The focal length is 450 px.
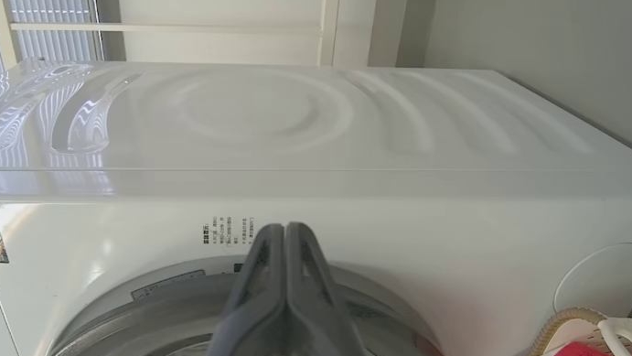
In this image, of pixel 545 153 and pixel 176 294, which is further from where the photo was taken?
pixel 545 153

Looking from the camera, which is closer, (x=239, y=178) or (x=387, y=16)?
(x=239, y=178)

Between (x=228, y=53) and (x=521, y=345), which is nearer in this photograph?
(x=521, y=345)

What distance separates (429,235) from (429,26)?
59.6cm

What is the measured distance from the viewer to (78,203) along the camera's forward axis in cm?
35.3

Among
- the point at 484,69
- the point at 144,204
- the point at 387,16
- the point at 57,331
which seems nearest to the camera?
the point at 144,204

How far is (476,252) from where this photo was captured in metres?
0.413

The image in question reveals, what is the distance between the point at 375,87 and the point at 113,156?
1.114ft

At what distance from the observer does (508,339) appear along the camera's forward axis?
481mm

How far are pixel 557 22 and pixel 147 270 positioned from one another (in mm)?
566

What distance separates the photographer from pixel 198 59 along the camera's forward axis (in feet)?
3.252

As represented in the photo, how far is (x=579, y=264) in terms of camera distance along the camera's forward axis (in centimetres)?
43.3

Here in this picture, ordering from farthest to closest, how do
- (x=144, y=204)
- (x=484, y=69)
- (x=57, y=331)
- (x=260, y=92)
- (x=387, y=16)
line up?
(x=387, y=16)
(x=484, y=69)
(x=260, y=92)
(x=57, y=331)
(x=144, y=204)

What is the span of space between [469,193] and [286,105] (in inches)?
9.16

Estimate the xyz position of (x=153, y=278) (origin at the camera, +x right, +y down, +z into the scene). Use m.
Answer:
(-0.145, 0.091, 0.393)

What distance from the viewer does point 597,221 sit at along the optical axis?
0.407 meters

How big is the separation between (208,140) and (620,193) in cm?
37.6

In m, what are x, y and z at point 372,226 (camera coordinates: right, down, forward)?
(0.048, 0.041, 0.389)

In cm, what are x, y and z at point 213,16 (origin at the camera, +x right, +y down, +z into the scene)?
(-22.0, -35.2, 94.5)

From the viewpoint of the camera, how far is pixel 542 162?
0.445m

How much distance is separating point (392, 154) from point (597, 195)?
0.174 meters

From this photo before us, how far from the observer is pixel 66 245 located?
0.373 metres

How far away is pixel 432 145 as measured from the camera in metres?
0.462
